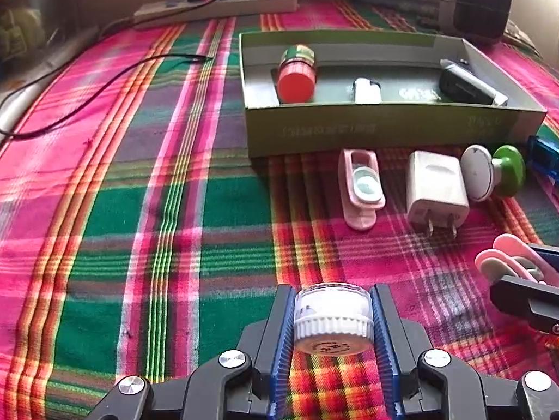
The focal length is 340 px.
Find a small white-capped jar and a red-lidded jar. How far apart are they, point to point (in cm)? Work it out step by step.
Small white-capped jar: at (330, 319), depth ≈ 9.9 cm
Red-lidded jar: at (296, 77), depth ≈ 22.8 cm
Offset in the image plane ≈ 13.0 cm
Depth offset = 22.8 - 9.9 = 12.9 cm
Straight-line distance = √(offset in the image plane² + depth offset²) = √(13.0² + 12.9²) = 18.3 cm
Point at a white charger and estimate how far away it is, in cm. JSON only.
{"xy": [436, 189], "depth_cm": 17.3}
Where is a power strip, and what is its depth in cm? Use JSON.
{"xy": [219, 7], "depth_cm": 41.6}
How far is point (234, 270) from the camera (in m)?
0.151
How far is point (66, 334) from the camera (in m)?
0.114
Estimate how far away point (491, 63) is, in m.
0.286
